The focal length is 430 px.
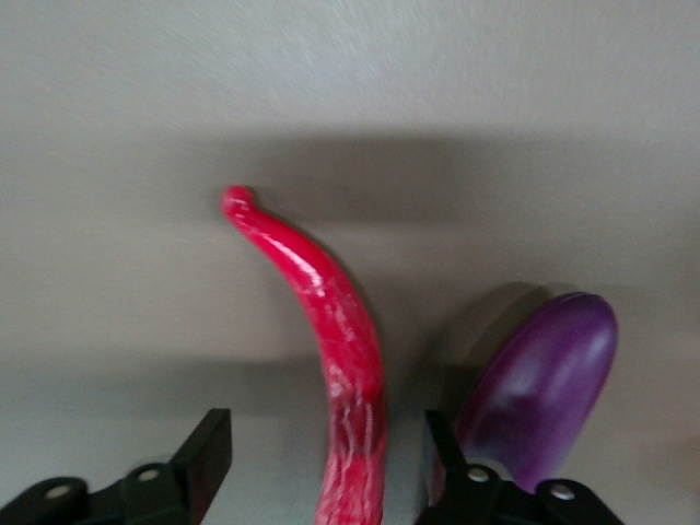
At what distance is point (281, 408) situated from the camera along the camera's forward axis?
186mm

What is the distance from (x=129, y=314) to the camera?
0.559 ft

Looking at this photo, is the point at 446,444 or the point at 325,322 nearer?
the point at 446,444

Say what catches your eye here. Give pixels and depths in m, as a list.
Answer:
- purple eggplant (546, 394): 0.144 m
- red chili pepper (334, 328): 0.155 m

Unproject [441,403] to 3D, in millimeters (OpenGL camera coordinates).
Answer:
(38, -59, -185)

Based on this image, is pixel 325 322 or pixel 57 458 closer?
pixel 325 322

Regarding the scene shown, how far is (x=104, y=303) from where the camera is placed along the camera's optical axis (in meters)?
0.169

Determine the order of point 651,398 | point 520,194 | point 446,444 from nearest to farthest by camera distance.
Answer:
1. point 446,444
2. point 520,194
3. point 651,398

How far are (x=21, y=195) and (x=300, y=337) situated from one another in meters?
0.116

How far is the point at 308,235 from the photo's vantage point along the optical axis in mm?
159

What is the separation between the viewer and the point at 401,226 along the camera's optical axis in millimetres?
157

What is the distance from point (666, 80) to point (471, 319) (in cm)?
10.4

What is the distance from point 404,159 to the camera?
149 mm

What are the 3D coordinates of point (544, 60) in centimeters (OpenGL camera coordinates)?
(6.2, 6.7, -13.7)

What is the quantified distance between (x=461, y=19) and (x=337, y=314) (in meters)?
0.106

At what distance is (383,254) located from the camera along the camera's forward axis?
161 mm

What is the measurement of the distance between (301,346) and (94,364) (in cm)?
8.9

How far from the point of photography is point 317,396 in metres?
0.183
